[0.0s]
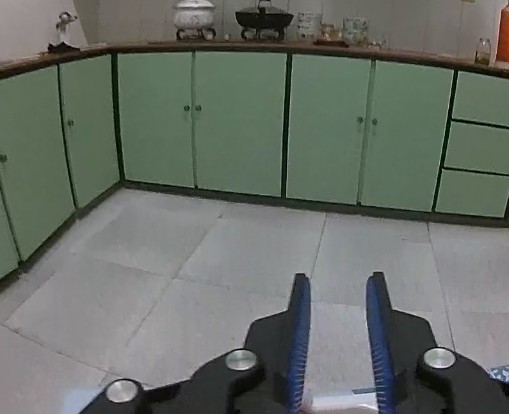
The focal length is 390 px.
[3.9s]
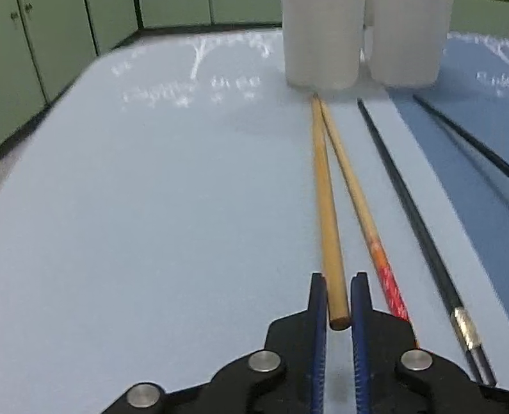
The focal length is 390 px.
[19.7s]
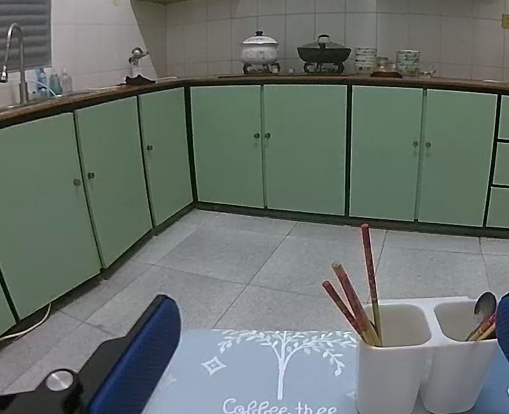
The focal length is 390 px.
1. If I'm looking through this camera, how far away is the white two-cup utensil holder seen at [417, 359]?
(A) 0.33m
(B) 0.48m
(A)
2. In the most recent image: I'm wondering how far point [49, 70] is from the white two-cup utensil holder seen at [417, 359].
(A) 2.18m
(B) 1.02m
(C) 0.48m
(A)
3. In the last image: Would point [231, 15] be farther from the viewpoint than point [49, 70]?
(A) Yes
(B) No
(A)
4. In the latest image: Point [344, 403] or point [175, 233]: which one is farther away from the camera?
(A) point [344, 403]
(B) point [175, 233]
(B)
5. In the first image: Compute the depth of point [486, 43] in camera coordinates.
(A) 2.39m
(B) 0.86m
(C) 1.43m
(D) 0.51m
(C)
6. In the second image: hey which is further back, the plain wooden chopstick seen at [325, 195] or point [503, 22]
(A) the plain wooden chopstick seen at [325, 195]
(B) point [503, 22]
(B)
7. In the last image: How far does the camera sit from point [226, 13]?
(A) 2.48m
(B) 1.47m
(A)
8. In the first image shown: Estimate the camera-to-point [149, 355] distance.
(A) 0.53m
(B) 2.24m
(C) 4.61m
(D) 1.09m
(D)
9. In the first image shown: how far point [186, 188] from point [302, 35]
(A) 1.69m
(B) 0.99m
(B)
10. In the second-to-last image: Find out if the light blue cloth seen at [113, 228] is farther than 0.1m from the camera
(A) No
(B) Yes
(B)
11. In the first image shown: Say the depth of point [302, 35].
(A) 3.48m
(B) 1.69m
(B)
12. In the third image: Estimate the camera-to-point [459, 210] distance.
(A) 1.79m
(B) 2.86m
(A)
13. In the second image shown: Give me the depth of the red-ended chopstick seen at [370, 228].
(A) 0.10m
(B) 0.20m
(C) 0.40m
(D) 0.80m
(B)
